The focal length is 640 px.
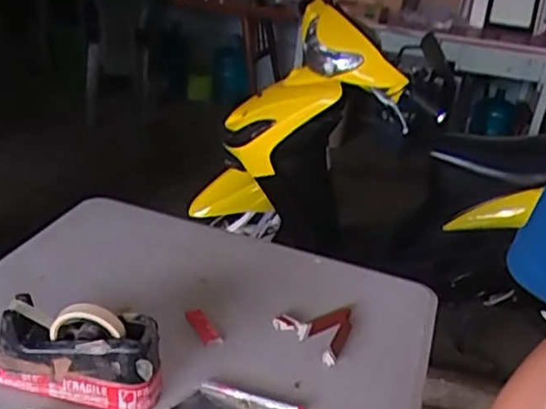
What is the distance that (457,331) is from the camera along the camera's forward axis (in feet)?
7.02

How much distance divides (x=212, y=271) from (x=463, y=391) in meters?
1.29

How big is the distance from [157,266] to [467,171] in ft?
4.45

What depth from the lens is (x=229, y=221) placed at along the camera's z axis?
2204mm

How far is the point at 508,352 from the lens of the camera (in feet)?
7.16

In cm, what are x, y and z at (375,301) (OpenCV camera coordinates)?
(17.2, 16.3, 107.7)

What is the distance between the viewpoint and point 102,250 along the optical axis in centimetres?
106.0

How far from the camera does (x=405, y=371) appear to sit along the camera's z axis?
91.1 cm

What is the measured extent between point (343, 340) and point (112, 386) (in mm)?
362

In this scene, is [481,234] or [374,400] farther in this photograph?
[481,234]

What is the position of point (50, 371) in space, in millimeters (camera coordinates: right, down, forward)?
(-272, 204, 775)

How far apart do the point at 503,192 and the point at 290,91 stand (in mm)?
791

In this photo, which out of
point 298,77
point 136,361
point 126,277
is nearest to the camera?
point 136,361

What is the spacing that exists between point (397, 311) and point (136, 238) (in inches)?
18.07

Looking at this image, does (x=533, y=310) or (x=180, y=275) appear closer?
(x=180, y=275)

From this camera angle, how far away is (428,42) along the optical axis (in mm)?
1676

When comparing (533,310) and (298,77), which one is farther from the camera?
(533,310)

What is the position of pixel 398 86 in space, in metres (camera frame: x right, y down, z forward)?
(0.353, -0.332, 1.810)

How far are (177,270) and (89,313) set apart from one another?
1.017ft

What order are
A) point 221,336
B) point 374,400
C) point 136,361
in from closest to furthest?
point 136,361
point 374,400
point 221,336

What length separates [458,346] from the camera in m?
2.15

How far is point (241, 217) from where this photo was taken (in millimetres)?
2193

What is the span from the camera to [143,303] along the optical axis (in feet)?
3.20
